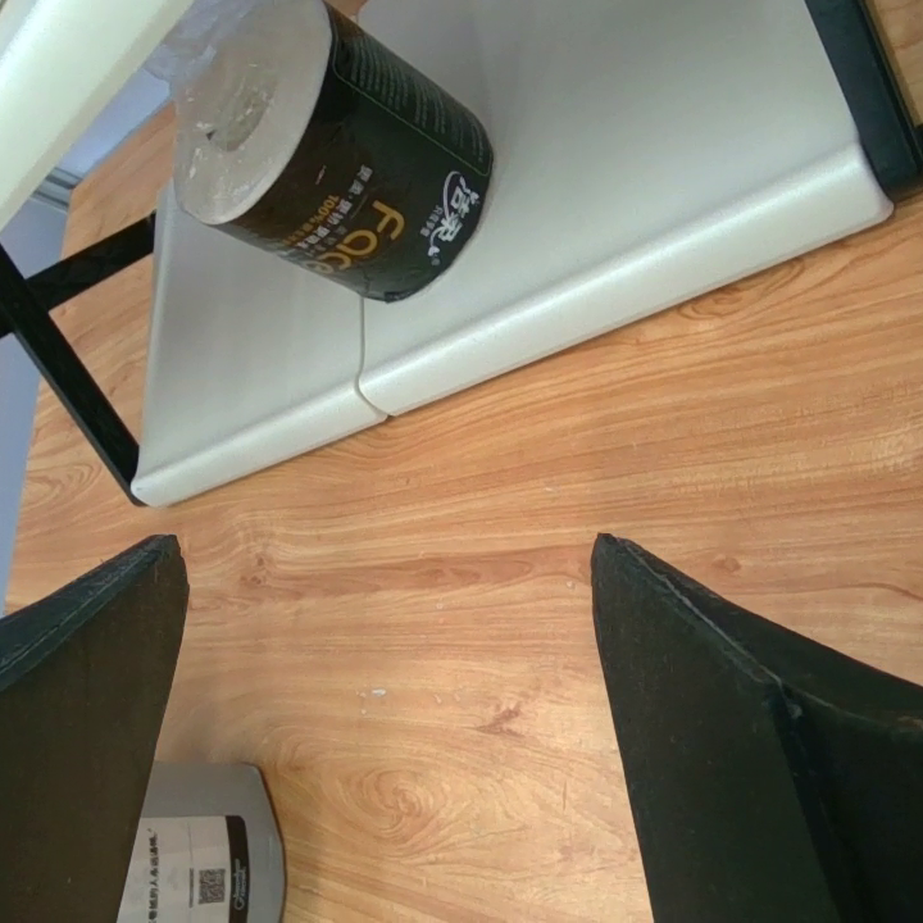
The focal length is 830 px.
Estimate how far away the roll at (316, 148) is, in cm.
34.7
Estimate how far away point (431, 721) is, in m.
0.361
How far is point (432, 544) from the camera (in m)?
0.384
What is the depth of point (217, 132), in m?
0.334
